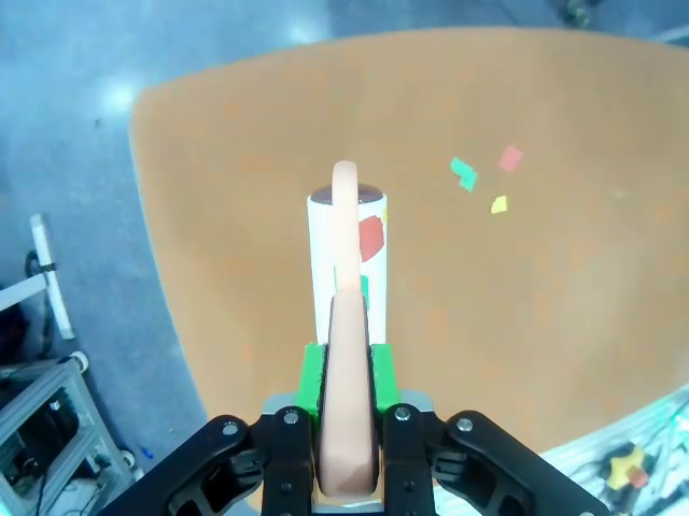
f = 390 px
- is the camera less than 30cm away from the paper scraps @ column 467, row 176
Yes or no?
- No.
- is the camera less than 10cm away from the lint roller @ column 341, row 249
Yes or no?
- No.
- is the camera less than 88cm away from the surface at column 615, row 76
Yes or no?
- Yes.
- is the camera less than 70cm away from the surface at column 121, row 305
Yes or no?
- No.
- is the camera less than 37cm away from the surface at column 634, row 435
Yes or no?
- No.
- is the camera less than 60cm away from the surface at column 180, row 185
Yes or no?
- Yes.
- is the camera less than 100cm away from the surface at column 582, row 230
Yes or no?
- Yes.
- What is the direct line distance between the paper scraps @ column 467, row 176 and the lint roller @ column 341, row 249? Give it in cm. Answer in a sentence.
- The paper scraps @ column 467, row 176 and the lint roller @ column 341, row 249 sit about 30.0cm from each other.
